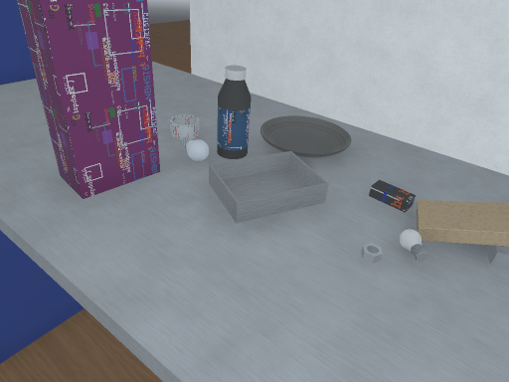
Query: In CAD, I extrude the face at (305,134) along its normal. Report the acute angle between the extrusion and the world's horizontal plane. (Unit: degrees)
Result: 89 degrees
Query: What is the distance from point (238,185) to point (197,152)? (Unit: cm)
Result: 8.5 cm
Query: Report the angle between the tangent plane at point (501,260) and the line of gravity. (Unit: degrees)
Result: 0 degrees
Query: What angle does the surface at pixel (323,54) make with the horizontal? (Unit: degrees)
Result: 90 degrees
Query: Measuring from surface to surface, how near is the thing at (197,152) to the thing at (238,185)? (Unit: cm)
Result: 5.1 cm
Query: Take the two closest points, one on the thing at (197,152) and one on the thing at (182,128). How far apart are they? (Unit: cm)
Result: 3.2 cm
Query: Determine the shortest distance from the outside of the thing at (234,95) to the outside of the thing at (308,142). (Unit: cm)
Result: 2.9 cm
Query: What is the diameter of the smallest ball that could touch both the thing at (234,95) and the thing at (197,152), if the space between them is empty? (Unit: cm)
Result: 1.9 cm
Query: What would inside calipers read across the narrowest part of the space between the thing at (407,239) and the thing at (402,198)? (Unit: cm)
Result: 6.0 cm
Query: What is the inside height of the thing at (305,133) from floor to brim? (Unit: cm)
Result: 1.7 cm
